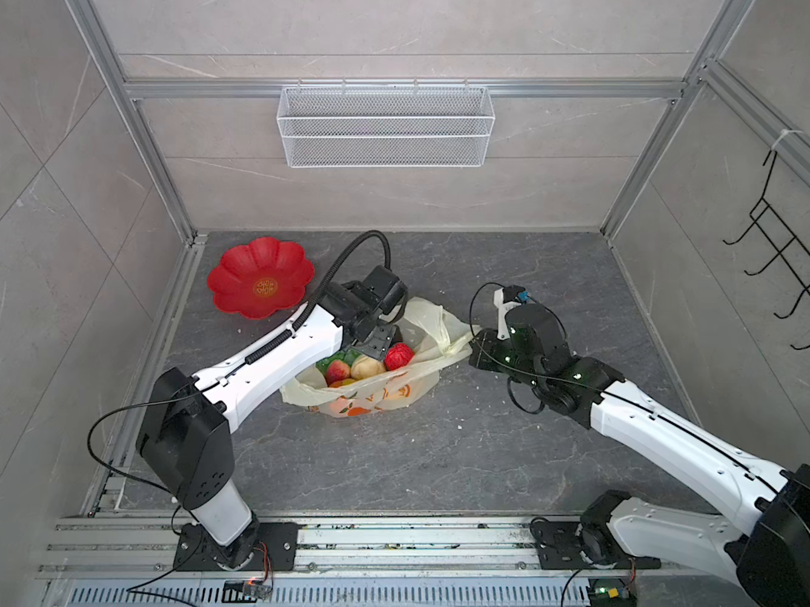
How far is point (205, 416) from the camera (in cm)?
43.3
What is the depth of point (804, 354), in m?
0.710
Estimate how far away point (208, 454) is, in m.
0.431
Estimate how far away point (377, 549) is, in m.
0.763
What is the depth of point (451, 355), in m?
0.779
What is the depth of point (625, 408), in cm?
52.8
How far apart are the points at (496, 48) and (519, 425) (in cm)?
75.6
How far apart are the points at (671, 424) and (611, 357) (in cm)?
52.3
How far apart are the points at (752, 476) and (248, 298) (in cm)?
93.6
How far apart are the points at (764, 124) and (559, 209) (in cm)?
49.7
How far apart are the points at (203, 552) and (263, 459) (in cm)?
16.9
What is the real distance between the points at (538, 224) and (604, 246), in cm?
19.4
